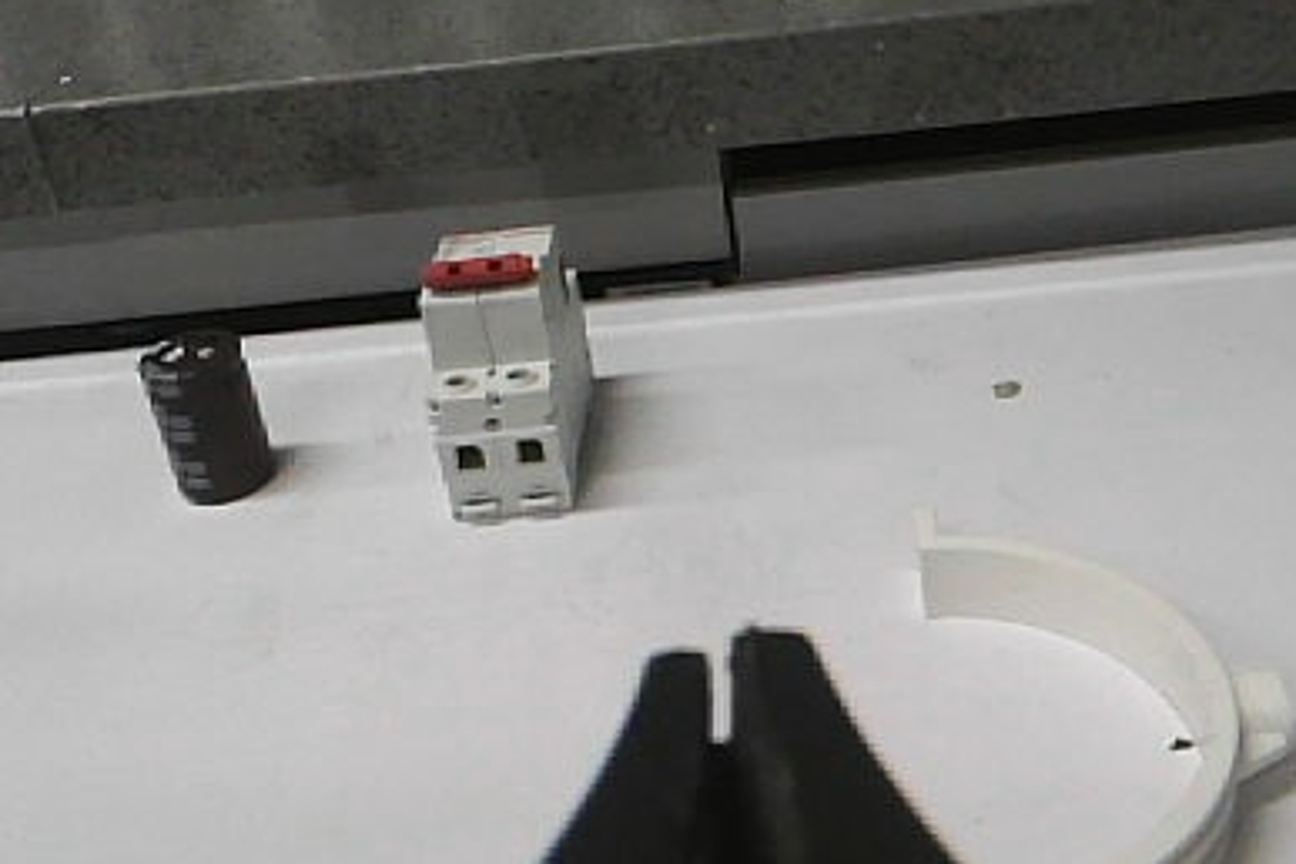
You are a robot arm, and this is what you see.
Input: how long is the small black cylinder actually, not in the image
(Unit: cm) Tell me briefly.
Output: At full length, the small black cylinder measures close to 5.3 cm.
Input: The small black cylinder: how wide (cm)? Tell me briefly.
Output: The span of the small black cylinder from edge to edge is 2.8 cm.
